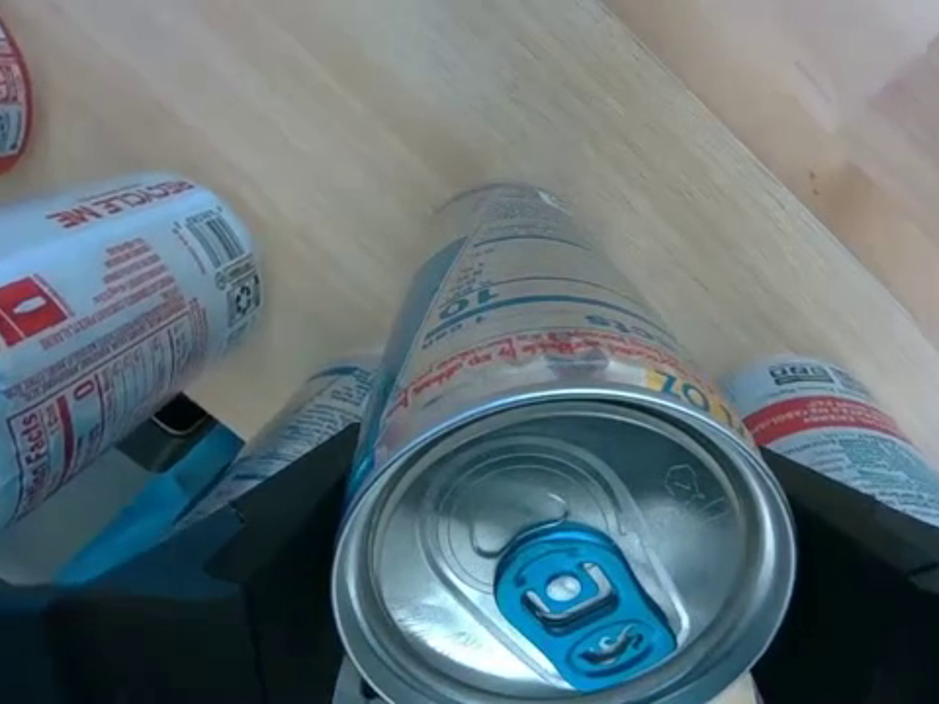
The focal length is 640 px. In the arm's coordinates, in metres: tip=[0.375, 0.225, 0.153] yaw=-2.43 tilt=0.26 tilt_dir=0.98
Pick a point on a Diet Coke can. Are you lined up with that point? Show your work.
Diet Coke can: pixel (69, 311)
Where the gripper would land: (541, 460)
Gap right in the picture ~ -0.105 m
Gap up in the picture ~ 0.013 m
Picture right, in the arm's axes = (cos(yaw), sin(yaw)) = (cos(-2.43), sin(-2.43)) = (-0.757, -0.653)
Picture up, in the arm's axes = (-sin(yaw), cos(yaw)) = (0.653, -0.757)
Move = gap right * picture right + gap up * picture up = -0.105 * (-0.757, -0.653) + 0.013 * (0.653, -0.757) = (0.088, 0.059) m
New position = tip + move = (0.375, 0.225) + (0.088, 0.059) = (0.463, 0.284) m
Length of the move = sqrt(0.088**2 + 0.059**2) = 0.106 m
Lined up (within 0.02 m)? 0.106 >= 0.02, so no
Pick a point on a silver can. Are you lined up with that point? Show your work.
Silver can: pixel (552, 513)
Where the gripper would land: (541, 460)
Gap right in the picture ~ 0.006 m
Gap up in the picture ~ 0.016 m, ignoring height (the point only appears below the landing spot because of the viewpoint)
Picture right, in the arm's axes = (cos(yaw), sin(yaw)) = (cos(-2.43), sin(-2.43)) = (-0.757, -0.653)
Picture up, in the arm's axes = (-sin(yaw), cos(yaw)) = (0.653, -0.757)
Move = gap right * picture right + gap up * picture up = 0.006 * (-0.757, -0.653) + 0.016 * (0.653, -0.757) = (0.006, -0.016) m
New position = tip + move = (0.375, 0.225) + (0.006, -0.016) = (0.381, 0.209) m
Length of the move = sqrt(0.006**2 + (-0.016)**2) = 0.017 m
Lined up (within 0.02 m)? 0.017 < 0.02, so yes
